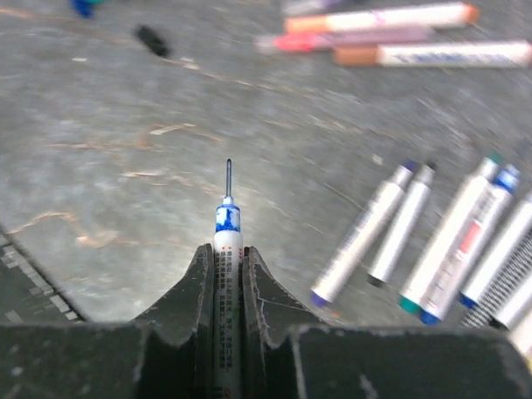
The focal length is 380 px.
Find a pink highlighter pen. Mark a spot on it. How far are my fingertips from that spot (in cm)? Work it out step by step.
Where the fingertips would meet: at (231, 254), depth: about 15.0 cm
Pink highlighter pen: at (303, 41), depth: about 27.3 cm
Forward = object depth - fingertip depth = 27.3 - 15.0 = 12.3 cm
Right of the fingertips: about 5.1 cm
Down from the fingertips: about -14.0 cm
Straight-line distance = sqrt(forward^2 + right^2 + down^2) = sqrt(12.3^2 + 5.1^2 + (-14.0)^2) = 19.3 cm
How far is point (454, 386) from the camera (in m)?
0.03
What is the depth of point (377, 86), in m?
0.26
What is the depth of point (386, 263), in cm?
23.7
